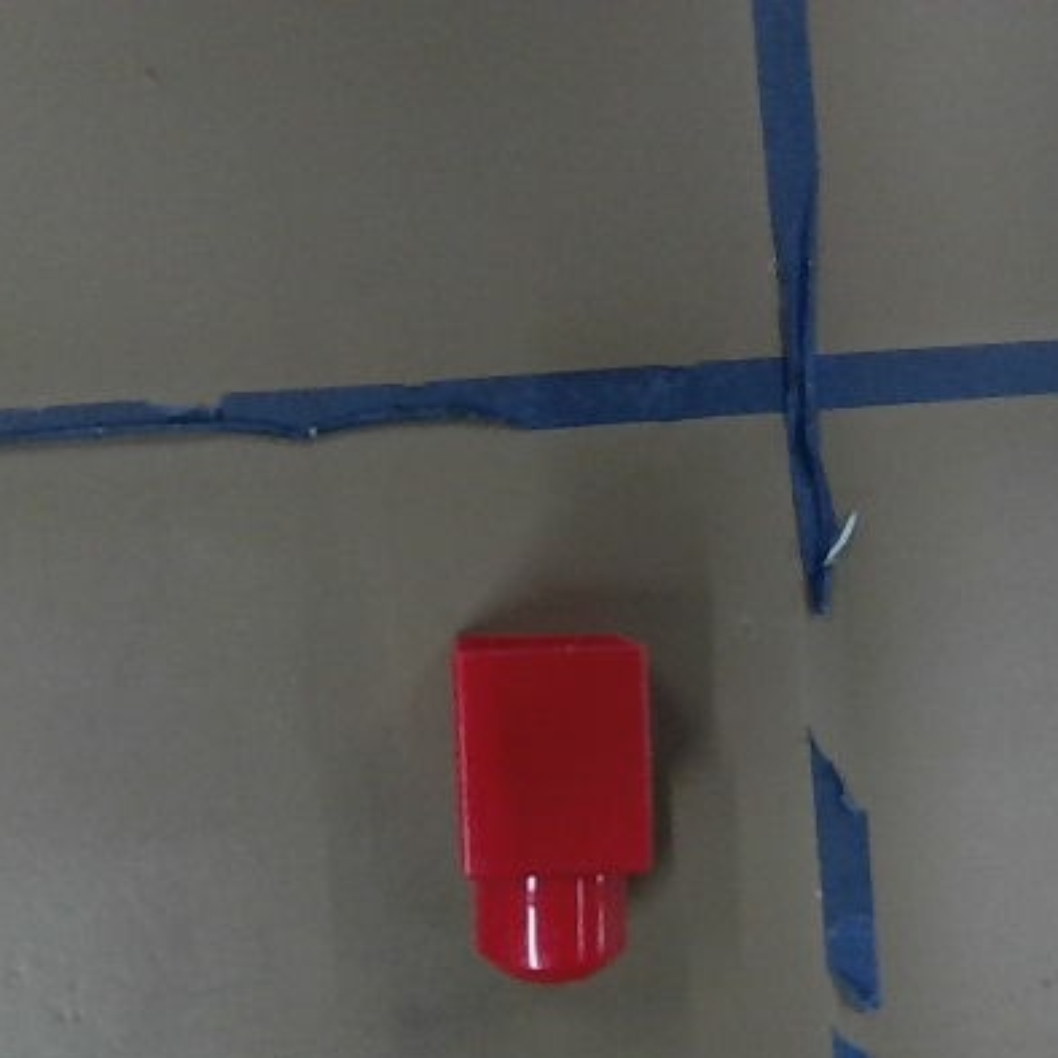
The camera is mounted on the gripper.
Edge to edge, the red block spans 1.2 in.
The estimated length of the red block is 2.3 in.
